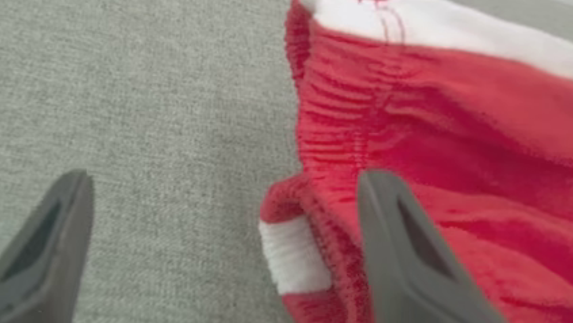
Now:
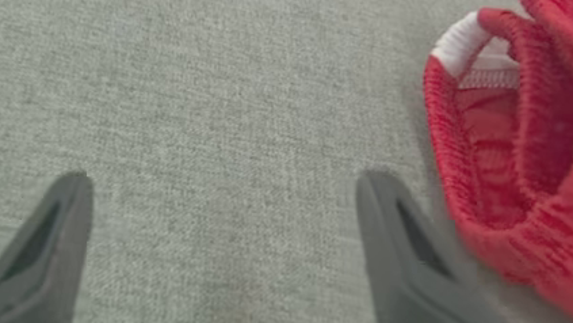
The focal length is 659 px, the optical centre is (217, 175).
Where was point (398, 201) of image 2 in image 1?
on the gripper
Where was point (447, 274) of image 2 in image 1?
on the gripper
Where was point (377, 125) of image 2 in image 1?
out of view
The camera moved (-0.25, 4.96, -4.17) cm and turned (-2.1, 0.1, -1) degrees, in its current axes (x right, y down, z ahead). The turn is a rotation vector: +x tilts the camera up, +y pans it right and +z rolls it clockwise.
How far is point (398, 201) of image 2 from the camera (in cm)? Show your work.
In image 1: it moves with the camera, so can't triangulate
Depth ≈ 10.0 cm
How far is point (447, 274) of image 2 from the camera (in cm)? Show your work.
In image 1: it moves with the camera, so can't triangulate
Depth ≈ 8.6 cm
